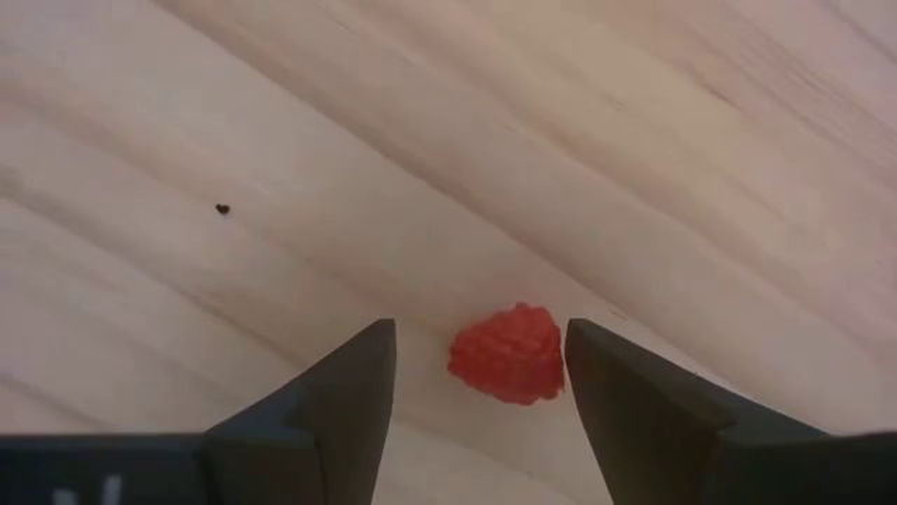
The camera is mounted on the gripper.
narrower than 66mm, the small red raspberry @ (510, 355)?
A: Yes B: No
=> A: Yes
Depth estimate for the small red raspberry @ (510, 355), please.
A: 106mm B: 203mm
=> A: 106mm
